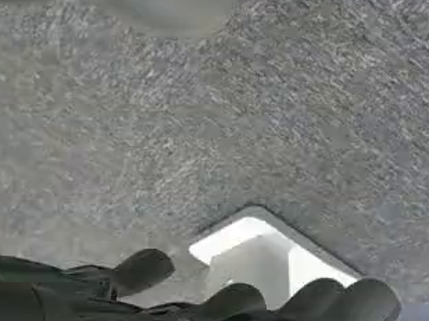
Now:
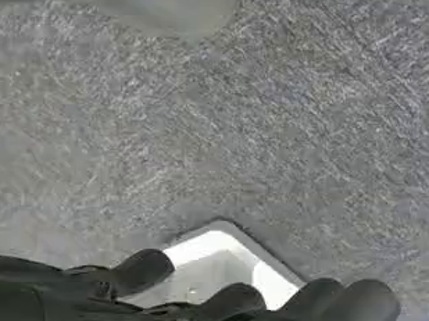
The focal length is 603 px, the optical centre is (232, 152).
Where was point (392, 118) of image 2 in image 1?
[416, 84]
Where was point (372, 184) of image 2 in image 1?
[402, 154]
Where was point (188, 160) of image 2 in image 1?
[213, 148]
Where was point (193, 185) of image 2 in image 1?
[221, 173]
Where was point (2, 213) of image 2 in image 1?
[36, 219]
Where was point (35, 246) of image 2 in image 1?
[71, 250]
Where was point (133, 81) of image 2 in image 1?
[152, 72]
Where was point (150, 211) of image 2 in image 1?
[181, 204]
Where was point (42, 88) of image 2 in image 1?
[63, 89]
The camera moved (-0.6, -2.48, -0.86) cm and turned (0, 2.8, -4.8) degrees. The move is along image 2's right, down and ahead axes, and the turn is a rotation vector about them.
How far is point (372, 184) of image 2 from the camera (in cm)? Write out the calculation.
Match in image 1: (402, 154)
Lens distortion: small
Without the rotation = (402, 154) rotated by (0, -2.8, 4.8) degrees = (370, 167)
Disparity in y = 167 − 184 = -17 px
Pixels from centre = 167 − 152 = 15 px
Depth = (focal length × move down − pixels from centre × move ahead) ÷ disparity = (603 × (-2.48) − 15 × (-0.86)) ÷ (-17) = (-1495.44 − (-12.9)) ÷ (-17) = -1482.54 ÷ (-17) = 87.2 cm
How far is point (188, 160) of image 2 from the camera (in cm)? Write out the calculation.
Match in image 1: (213, 148)
Lens distortion: small
Without the rotation = (213, 148) rotated by (0, -2.8, 4.8) degrees = (184, 145)
Disparity in y = 145 − 160 = -15 px
Pixels from centre = 145 − 152 = -7 px
Depth = (focal length × move down − pixels from centre × move ahead) ÷ disparity = (603 × (-2.48) − (-7) × (-0.86)) ÷ (-15) = (-1495.44 − 6.02) ÷ (-15) = -1501.46 ÷ (-15) = 100.1 cm
